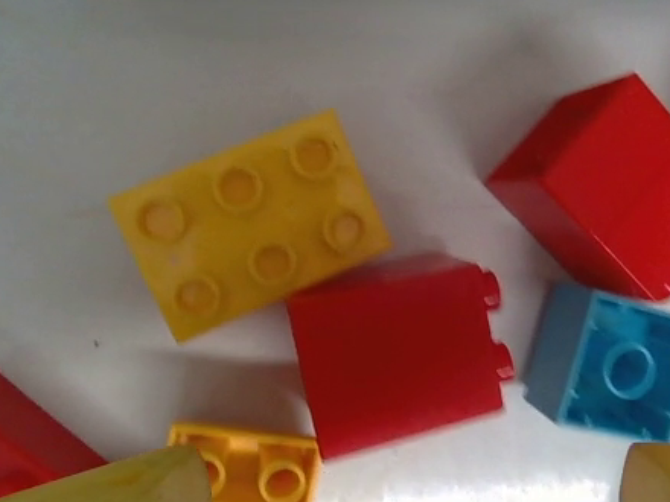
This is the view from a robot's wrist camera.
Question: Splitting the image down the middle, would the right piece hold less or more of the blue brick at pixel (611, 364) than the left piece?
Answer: more

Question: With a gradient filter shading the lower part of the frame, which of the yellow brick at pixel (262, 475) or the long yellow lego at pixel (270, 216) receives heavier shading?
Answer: the yellow brick

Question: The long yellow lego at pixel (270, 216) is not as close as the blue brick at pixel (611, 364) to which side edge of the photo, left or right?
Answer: right

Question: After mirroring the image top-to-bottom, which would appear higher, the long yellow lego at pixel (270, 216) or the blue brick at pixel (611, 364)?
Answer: the blue brick

